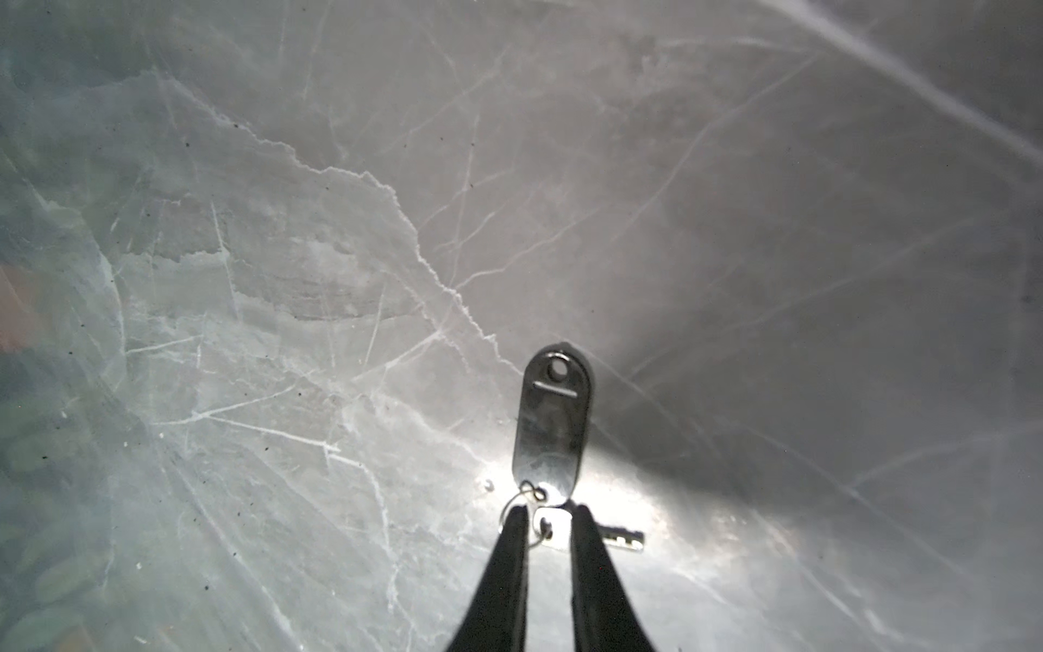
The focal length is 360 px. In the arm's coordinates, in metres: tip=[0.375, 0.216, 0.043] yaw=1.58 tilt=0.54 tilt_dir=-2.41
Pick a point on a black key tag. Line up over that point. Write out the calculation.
Black key tag: at (559, 378)
Spot straight below the gripper: (571, 475)
Error right in the picture: about -0.003 m
Error up in the picture: about 0.029 m
Picture right, in the arm's axes = (cos(yaw), sin(yaw)) = (cos(1.58), sin(1.58)) = (-0.009, 1.000)
Picture up, in the arm's axes = (-sin(yaw), cos(yaw)) = (-1.000, -0.009)
Move = error right * picture right + error up * picture up = -0.003 * (-0.009, 1.000) + 0.029 * (-1.000, -0.009) = (-0.029, -0.003) m
Goal = tip + move = (0.375, 0.216) + (-0.029, -0.003) = (0.346, 0.213) m
Distance to move = sqrt((-0.029)^2 + (-0.003)^2) = 0.029 m
Already lined up (within 0.02 m)? 0.029 >= 0.02, so no
